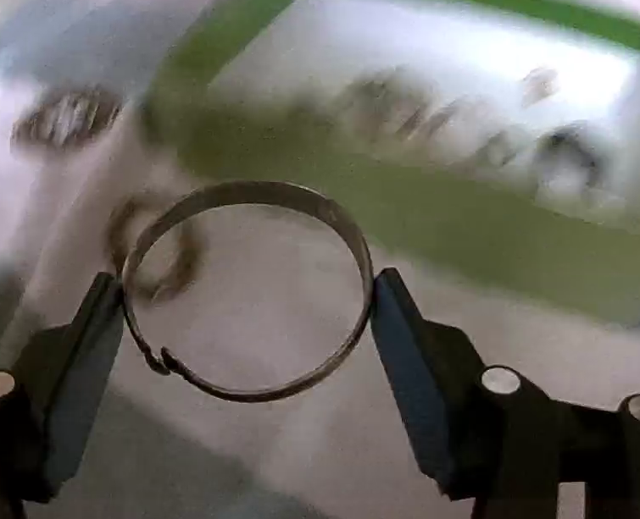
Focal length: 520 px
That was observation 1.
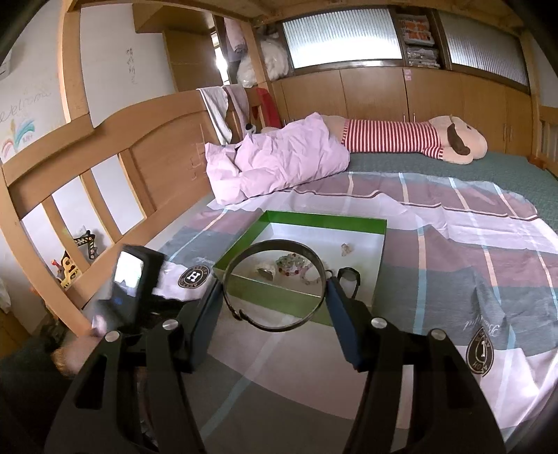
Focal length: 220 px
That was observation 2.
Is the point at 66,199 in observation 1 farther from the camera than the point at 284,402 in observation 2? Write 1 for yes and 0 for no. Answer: 1
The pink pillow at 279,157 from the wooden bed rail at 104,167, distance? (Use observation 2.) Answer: 154.5 centimeters
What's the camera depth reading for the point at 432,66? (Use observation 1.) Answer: 35.9 centimeters
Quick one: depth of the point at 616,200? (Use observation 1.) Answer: 27.7 centimeters
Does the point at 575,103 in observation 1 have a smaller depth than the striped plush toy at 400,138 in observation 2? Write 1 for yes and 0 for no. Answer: 1
